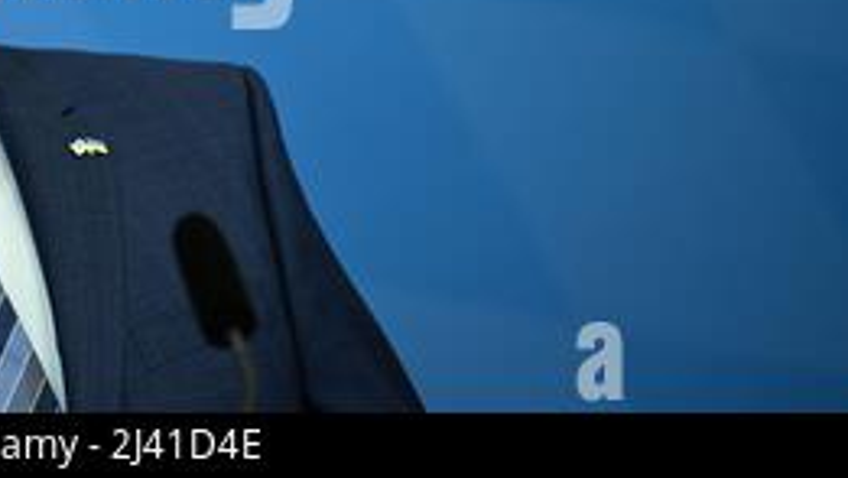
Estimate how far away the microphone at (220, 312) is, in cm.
310.5
